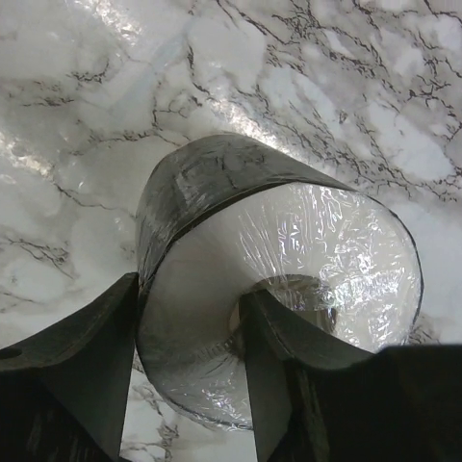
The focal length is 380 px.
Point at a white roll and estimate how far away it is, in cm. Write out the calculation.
Pixel: (330, 235)
Edges: (145, 368), (402, 225)
Size in the image = √((402 - 145)² + (368 - 225)²) = 294 px
Physical size ≈ 9.0 cm
Distance from the camera = focal length × physical size / size in the image = 380 × 9.0 / 294 = 11.6 cm
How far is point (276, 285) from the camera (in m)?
0.11
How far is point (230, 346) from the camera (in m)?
0.12
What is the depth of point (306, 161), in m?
0.22
